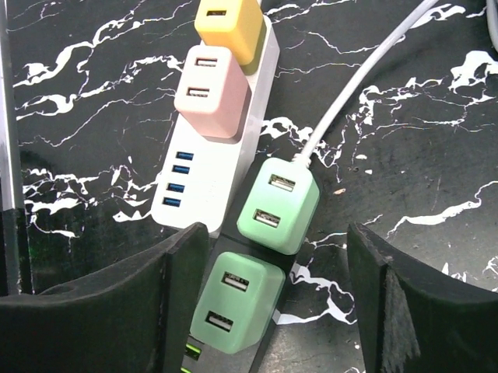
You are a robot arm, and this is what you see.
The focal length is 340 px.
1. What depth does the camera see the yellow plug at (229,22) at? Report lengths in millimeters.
186 millimetres
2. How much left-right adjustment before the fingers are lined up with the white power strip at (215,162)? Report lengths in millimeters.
40 millimetres to the left
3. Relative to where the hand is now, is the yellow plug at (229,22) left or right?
left
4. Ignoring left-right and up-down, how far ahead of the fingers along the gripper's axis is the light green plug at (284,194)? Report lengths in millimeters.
16 millimetres
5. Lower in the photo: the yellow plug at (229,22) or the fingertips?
the fingertips
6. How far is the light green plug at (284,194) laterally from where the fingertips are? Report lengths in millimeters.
4 millimetres to the right
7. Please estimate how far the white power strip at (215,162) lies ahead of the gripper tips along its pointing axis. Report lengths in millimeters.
69 millimetres
